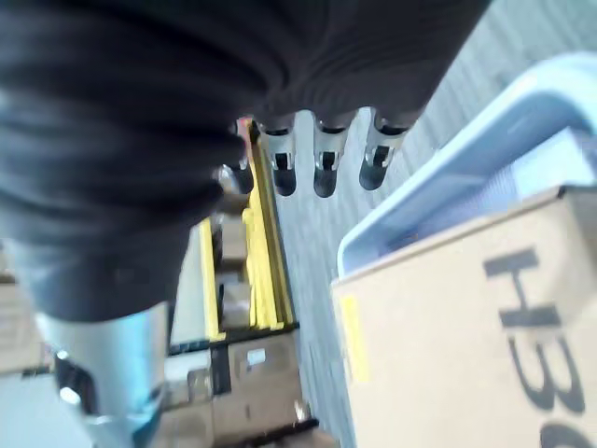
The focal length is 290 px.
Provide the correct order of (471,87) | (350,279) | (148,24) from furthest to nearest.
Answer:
(471,87), (350,279), (148,24)

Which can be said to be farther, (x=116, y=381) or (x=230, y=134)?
(x=116, y=381)

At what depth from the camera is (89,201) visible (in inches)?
2.11

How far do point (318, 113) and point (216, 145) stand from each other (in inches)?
1.89

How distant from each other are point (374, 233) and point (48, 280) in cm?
41.1

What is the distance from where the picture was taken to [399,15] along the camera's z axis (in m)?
0.060

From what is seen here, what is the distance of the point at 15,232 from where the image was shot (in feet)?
0.201

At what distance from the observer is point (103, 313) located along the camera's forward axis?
0.249ft

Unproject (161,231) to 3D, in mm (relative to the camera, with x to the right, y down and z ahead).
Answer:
(-26, -2, 62)

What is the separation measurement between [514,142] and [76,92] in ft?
1.126

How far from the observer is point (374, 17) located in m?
0.059

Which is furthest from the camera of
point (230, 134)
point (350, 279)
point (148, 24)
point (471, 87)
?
point (471, 87)

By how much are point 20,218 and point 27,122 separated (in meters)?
0.021

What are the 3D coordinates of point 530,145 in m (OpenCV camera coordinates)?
(0.229, -0.088, 0.274)

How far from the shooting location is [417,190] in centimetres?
34.8

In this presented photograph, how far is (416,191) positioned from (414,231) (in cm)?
7.9

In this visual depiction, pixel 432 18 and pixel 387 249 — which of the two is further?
pixel 387 249

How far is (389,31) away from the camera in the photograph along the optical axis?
0.206 ft

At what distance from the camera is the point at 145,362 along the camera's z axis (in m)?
0.093

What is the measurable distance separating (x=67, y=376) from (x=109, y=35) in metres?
0.094

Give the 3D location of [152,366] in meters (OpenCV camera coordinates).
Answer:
(-0.043, 0.041, 0.096)

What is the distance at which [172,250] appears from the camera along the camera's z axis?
2.81 inches

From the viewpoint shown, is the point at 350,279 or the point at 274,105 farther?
the point at 350,279
